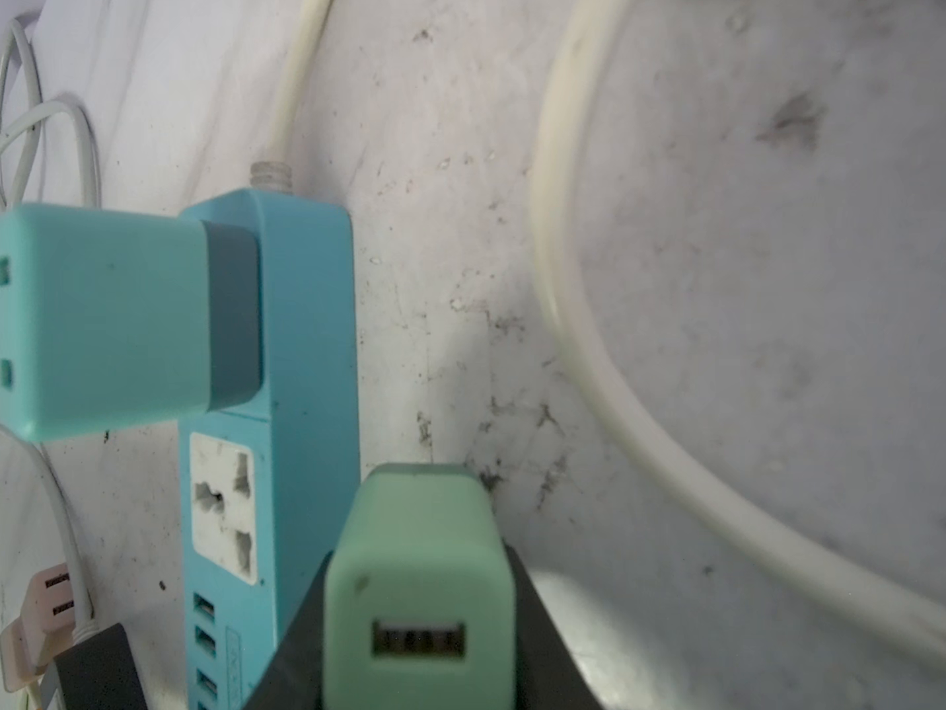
To line up with the light-blue power strip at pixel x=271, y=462, the gripper should sidestep left.
For the teal plug at pixel x=125, y=297 to end up where the light-blue power strip at pixel x=271, y=462 is, the camera-frame move is 0.021m to the right, 0.038m down and 0.024m forward.
The green charger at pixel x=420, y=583 is the target; the vertical direction the teal plug needs to travel in the image is down.
If the light-blue power strip were picked up and set down at the green charger, it would have traveled across the image to the right.
the green charger is the destination; in depth from the camera, the teal plug goes closer
